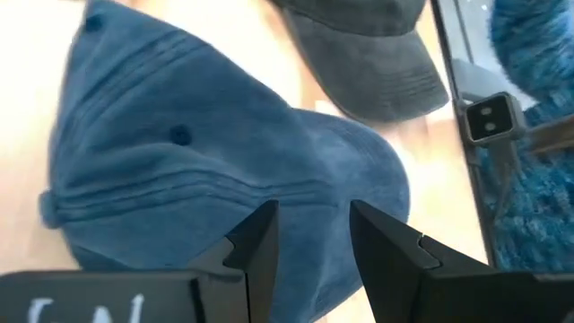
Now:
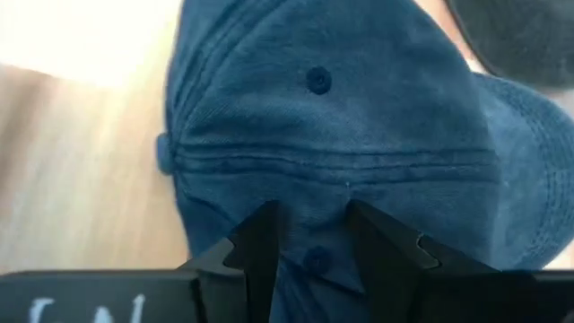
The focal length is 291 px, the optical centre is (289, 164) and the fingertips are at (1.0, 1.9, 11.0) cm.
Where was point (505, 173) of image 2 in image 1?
[340, 195]
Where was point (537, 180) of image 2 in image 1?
[366, 197]
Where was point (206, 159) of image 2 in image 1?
[88, 206]
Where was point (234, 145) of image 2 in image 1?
[112, 190]
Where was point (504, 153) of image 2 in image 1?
[341, 180]
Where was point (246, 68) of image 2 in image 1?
[113, 130]
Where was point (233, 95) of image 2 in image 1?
[104, 151]
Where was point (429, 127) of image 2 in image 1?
[275, 171]
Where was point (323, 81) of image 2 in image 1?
[184, 135]
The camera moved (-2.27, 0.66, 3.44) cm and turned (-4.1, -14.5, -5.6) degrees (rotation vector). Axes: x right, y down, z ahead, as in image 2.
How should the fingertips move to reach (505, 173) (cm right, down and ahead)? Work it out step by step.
In image 1: (340, 195)
Lens distortion: small
Without the rotation = (340, 195) rotated by (4.1, 14.5, 5.6) degrees = (418, 185)
Disparity in x = 418 - 505 = -87 px
Pixels from centre = 418 - 289 = 129 px
Depth = (focal length × move right - pixels from centre × move ahead) / disparity = (291 × (-2.27) - 129 × 3.44) / (-87) = (-660.57 - 443.76) / (-87) = -1104.33 / (-87) = 12.7 cm
Right of the camera = (x - centre x) × depth / focal length = (505 - 289) × 12.7 / 291 = 9.4 cm
Down from the camera = (y - centre y) × depth / focal length = (173 - 164) × 12.7 / 291 = 0.4 cm
From the fingertips = (right, down, depth) - fingertips = (9.4, 0.4, 12.7) - (1.0, 1.9, 11.0) = (8.4, -1.5, 1.7) cm
Would closing now pinch that exact spot? no
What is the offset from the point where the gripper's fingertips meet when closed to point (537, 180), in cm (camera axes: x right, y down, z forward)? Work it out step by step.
In image 1: (366, 197)
Lens distortion: small
Without the rotation = (366, 197) rotated by (4.1, 14.5, 5.6) degrees = (448, 190)
Disparity in x = 448 - 537 = -89 px
Pixels from centre = 448 - 289 = 159 px
Depth = (focal length × move right - pixels from centre × move ahead) / disparity = (291 × (-2.27) - 159 × 3.44) / (-89) = (-660.57 - 546.96) / (-89) = -1207.53 / (-89) = 13.6 cm
Right of the camera ≈ 11.8 cm
Down from the camera ≈ 0.8 cm
From the fingertips = (right, down, depth) - fingertips = (11.8, 0.8, 13.6) - (1.0, 1.9, 11.0) = (10.8, -1.1, 2.6) cm
Would closing now pinch that exact spot? no
